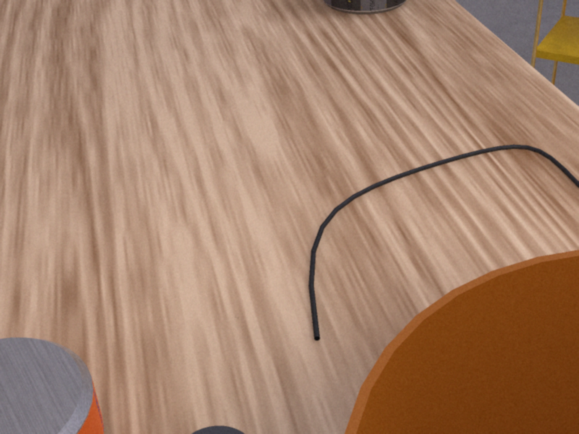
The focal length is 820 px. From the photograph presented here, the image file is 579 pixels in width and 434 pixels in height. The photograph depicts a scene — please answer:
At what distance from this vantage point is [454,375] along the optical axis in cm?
28.2

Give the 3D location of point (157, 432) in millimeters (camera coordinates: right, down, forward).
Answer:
(-60, 97, 369)

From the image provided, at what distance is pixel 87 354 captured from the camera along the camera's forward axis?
41.3 centimetres

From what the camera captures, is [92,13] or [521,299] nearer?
[521,299]

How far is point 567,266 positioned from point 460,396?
0.193 ft

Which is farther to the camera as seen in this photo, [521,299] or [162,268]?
[162,268]

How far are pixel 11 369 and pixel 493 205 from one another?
0.296 m

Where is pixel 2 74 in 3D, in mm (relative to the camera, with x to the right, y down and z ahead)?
(-246, -123, 702)

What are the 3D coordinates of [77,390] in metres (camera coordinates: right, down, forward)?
(-0.090, 0.073, 0.345)

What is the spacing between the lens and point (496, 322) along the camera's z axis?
28.0 centimetres

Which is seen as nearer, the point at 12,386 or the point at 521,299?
the point at 521,299

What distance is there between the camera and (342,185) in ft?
1.740

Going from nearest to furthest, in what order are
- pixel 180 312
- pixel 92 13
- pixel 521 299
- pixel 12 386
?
pixel 521 299
pixel 12 386
pixel 180 312
pixel 92 13

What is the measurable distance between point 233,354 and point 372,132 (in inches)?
9.31

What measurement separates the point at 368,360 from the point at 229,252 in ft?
0.386

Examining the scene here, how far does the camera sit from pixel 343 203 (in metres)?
0.508

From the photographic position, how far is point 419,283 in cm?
44.5

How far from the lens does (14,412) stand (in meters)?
0.337

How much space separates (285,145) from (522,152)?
16.2cm

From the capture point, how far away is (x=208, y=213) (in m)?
0.511

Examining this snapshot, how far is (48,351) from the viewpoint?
0.365 metres

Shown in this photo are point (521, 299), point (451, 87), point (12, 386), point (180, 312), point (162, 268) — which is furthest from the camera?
point (451, 87)

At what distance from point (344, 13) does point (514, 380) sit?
0.542 m
